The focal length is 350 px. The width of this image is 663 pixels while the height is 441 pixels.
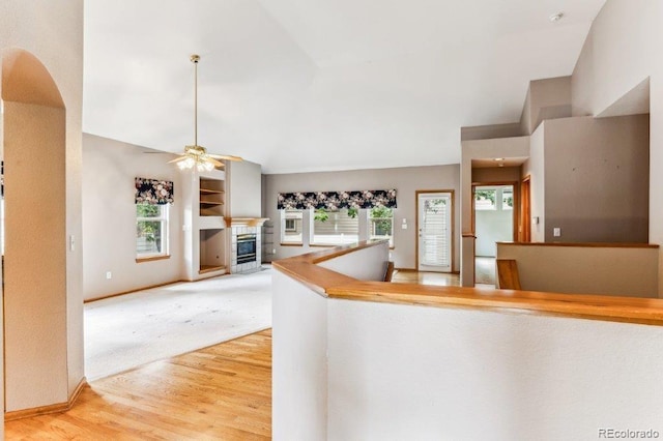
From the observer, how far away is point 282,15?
4129mm

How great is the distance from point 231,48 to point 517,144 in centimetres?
438

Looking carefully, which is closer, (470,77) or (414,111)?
(470,77)

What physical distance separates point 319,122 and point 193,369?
5.38 metres

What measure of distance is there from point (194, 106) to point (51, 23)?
3.62 m

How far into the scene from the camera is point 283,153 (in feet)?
28.3

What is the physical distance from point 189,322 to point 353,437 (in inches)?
147

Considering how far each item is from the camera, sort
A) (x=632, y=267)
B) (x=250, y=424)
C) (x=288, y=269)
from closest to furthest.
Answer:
(x=288, y=269), (x=250, y=424), (x=632, y=267)

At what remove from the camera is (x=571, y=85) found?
5047 millimetres

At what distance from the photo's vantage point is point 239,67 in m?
4.91

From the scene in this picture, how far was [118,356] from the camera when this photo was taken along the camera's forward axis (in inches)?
129

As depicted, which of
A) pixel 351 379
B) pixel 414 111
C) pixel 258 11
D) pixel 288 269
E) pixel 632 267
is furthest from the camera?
pixel 414 111

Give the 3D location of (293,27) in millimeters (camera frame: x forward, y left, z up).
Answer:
(4395, 477, 2440)

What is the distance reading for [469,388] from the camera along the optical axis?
101 centimetres

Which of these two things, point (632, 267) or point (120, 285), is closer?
point (632, 267)

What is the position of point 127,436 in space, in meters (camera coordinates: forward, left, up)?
(2.07, 1.21, -1.29)

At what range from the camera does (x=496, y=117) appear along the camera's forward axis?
6.15 meters

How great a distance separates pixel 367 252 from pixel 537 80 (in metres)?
4.06

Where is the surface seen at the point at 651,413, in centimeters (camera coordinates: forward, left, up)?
(87, -80, -48)

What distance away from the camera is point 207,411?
7.63 ft

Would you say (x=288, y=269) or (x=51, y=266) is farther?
(x=51, y=266)

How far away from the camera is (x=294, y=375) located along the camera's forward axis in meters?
1.42

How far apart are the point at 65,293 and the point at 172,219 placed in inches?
188
